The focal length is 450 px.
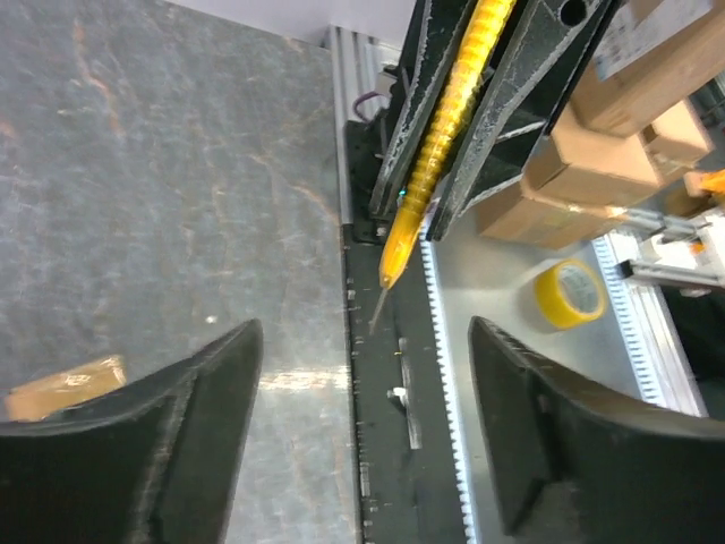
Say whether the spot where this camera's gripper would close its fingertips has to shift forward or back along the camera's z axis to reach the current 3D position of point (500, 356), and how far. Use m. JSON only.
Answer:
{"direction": "back", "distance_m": 0.034}

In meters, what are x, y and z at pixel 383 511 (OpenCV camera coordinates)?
(0.015, 0.242, 0.449)

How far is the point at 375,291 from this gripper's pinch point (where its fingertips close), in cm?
40.4

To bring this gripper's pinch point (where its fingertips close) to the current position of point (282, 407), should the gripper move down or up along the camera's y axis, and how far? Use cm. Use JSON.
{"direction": "down", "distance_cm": 11.8}

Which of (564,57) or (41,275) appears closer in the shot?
(564,57)

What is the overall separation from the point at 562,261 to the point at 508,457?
59.8 centimetres

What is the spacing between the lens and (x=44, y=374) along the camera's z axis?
0.38m

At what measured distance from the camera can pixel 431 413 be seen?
51.3 centimetres

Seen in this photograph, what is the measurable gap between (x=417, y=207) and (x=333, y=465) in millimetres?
379

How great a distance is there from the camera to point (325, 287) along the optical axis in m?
0.53

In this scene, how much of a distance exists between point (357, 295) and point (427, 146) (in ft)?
1.34

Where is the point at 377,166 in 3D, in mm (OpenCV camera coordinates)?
(11, -138, 572)

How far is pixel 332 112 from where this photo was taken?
65.5 cm

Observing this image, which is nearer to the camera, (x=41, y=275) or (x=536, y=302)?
(x=41, y=275)

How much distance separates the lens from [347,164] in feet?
2.02

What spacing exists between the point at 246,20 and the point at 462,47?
67.9cm

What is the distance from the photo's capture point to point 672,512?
0.06 meters

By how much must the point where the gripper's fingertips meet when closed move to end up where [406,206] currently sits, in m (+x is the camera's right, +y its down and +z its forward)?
(0.014, -0.040, -0.007)

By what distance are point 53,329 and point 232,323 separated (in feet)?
0.52

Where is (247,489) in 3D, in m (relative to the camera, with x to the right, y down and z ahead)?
(-0.113, 0.200, 0.411)

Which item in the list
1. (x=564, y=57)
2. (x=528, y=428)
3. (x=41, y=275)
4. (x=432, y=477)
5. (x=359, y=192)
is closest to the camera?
(x=528, y=428)

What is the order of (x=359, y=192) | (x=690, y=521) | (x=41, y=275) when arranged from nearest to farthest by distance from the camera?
(x=690, y=521)
(x=41, y=275)
(x=359, y=192)

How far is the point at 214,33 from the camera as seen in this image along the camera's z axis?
24.70 inches

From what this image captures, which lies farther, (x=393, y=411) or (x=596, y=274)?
(x=596, y=274)

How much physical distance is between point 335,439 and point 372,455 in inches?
1.70

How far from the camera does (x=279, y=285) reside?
508 mm

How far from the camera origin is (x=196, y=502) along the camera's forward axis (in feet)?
0.31
